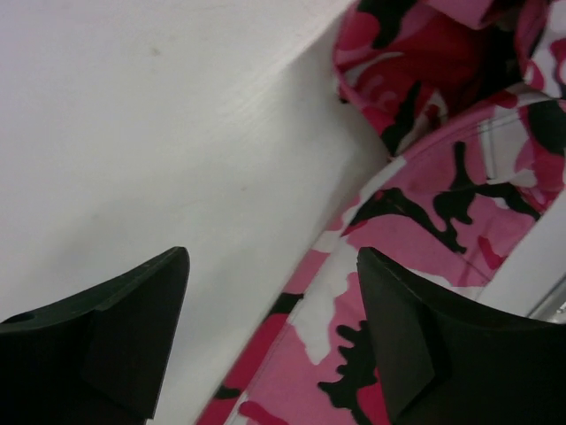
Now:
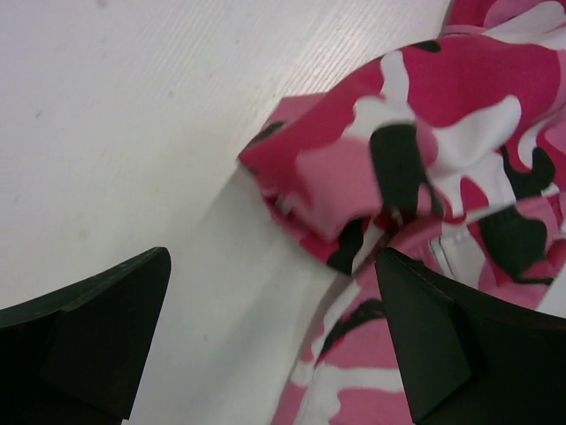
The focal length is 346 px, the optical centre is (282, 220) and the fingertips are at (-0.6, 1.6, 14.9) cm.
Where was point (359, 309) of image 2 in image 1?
[387, 196]
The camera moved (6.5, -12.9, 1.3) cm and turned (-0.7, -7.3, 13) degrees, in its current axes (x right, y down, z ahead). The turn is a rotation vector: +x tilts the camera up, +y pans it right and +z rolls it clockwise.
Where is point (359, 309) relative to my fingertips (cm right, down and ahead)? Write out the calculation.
Same point in image 1: (387, 196)
Lens distortion: small
With the camera's turn undone = (387, 196) rotated by (0.7, 7.3, -13) degrees = (428, 161)
Shift in y = 161 - 309 = -148 px
Pixels from centre = 161 - 220 = -59 px
Depth = (focal length * move down - pixels from centre * move ahead) / shift = (346 * (-12.9) - (-59) * 1.3) / (-148) = (-4463.4 - (-76.7)) / (-148) = -4386.7 / (-148) = 29.6 cm
Right of the camera = (x - centre x) * depth / focal length = (359 - 282) * 29.6 / 346 = 6.6 cm
Down from the camera = (y - centre y) * depth / focal length = (309 - 220) * 29.6 / 346 = 7.6 cm
From the fingertips = (right, down, depth) - fingertips = (6.6, 7.6, 29.6) - (-0.6, 1.6, 14.9) = (7.2, 6.0, 14.7) cm
If I closed now, would that point be between the fingertips? no
